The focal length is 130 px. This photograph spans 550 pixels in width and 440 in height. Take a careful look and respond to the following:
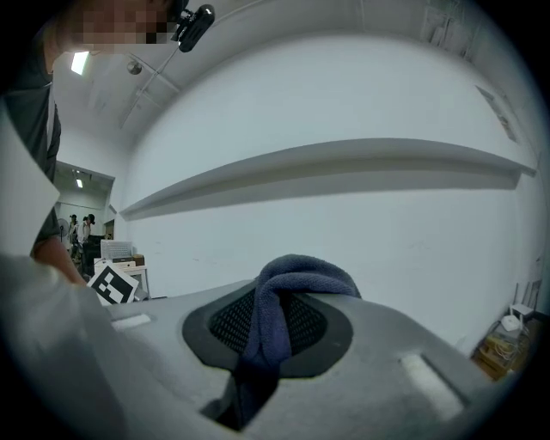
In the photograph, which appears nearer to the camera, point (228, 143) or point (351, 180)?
point (351, 180)

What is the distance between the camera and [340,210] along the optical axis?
50.1cm

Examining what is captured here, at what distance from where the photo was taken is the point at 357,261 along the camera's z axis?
457 millimetres

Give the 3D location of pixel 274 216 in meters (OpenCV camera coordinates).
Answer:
(0.005, 0.000, 0.599)

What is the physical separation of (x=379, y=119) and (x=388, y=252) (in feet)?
1.697

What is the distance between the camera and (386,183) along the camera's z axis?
0.440m

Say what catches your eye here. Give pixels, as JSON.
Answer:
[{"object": "cloth", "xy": [269, 319]}]

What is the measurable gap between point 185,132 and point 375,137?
1.137 m

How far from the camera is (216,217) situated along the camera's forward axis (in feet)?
2.367

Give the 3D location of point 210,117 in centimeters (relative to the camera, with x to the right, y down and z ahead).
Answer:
(-39.7, -63.4, 65.6)

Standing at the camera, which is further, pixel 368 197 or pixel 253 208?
pixel 253 208

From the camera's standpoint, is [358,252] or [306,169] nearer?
[358,252]

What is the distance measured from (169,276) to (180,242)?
37.1cm

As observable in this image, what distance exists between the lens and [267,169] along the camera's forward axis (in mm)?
608

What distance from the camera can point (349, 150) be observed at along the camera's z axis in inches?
17.04

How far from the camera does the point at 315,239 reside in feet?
1.725

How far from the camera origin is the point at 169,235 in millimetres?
896

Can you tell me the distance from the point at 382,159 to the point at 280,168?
18.84 inches
